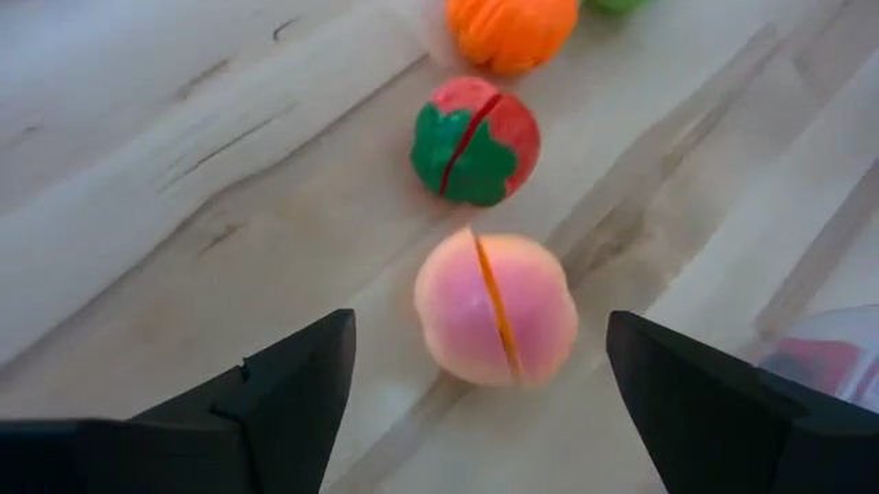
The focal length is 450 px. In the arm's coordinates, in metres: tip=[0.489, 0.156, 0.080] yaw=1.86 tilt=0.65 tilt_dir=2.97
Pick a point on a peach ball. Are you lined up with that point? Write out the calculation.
Peach ball: at (496, 309)
Spot straight below the gripper: (449, 333)
Offset right in the image: about 0.011 m
Offset up in the image: about 0.006 m
Image right, in the arm's axes = (cos(yaw), sin(yaw)) = (cos(1.86), sin(1.86)) = (-0.285, 0.958)
Image up, in the arm's axes = (-sin(yaw), cos(yaw)) = (-0.958, -0.285)
Move = offset right * image right + offset up * image up = 0.011 * (-0.285, 0.958) + 0.006 * (-0.958, -0.285) = (-0.009, 0.009) m
Goal = tip + move = (0.489, 0.156) + (-0.009, 0.009) = (0.480, 0.165) m
Distance to move = sqrt((-0.009)^2 + 0.009^2) = 0.013 m
Lined up (within 0.02 m)? 0.013 < 0.02, so yes
